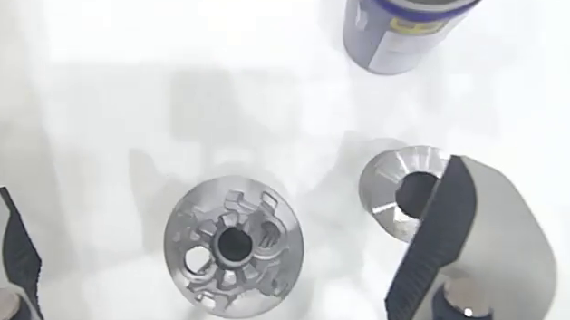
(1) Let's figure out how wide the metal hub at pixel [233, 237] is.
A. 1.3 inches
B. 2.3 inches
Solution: B
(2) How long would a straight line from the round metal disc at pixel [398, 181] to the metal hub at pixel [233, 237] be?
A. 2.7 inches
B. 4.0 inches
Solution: A
